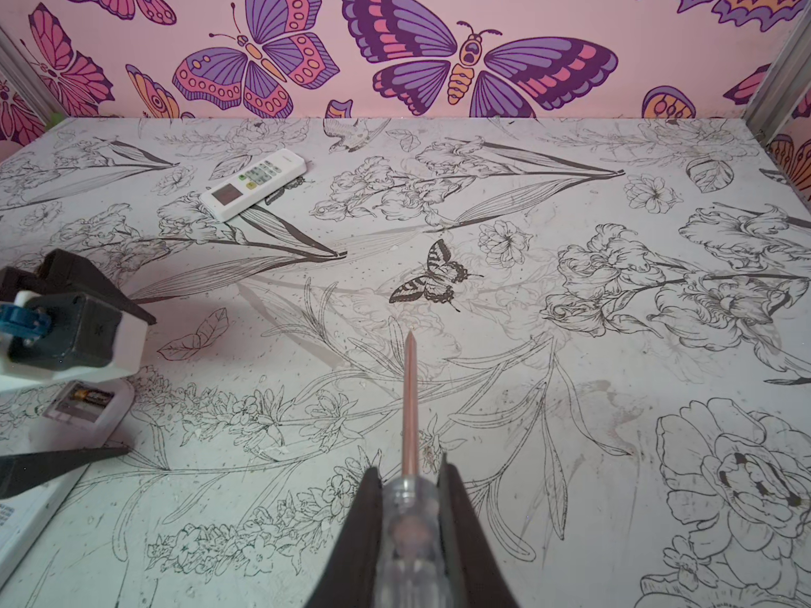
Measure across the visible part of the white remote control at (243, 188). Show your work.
Real size ≈ 12.8 cm
Edges: (209, 210), (297, 155)
Size in the image = √((297 − 209)² + (210 − 155)²) = 104 px
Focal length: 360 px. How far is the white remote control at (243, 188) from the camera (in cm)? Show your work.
Depth = focal length × real size / size in the image = 360 × 12.8 / 104 = 44.3 cm
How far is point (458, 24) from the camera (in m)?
0.482
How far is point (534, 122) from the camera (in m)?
0.504
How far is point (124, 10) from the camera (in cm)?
54.9
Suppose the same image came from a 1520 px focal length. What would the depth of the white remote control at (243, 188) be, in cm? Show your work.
Depth = focal length × real size / size in the image = 1520 × 12.8 / 104 = 187.1 cm
